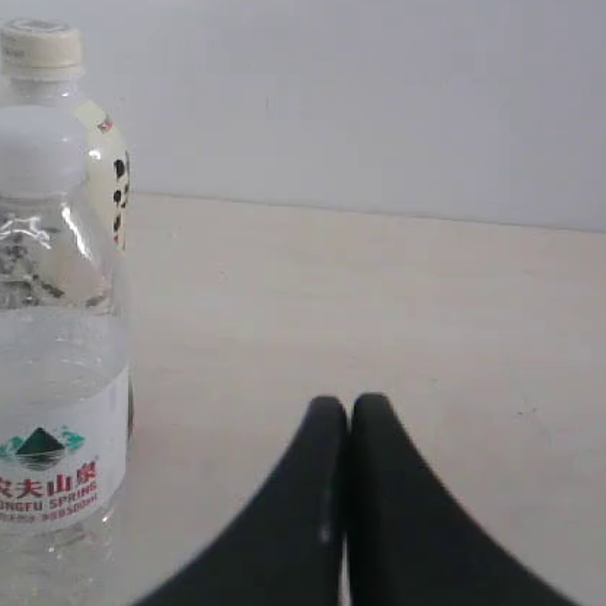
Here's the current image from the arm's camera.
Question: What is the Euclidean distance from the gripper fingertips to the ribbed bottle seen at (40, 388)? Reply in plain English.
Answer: I estimate 15.8 centimetres.

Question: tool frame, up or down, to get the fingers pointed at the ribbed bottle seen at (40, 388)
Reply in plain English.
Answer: In the gripper frame, the vertical direction toward the ribbed bottle seen at (40, 388) is down.

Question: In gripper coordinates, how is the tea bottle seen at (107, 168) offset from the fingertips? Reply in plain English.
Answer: Go 10.2 centimetres left, 0.0 centimetres up and 19.6 centimetres forward.

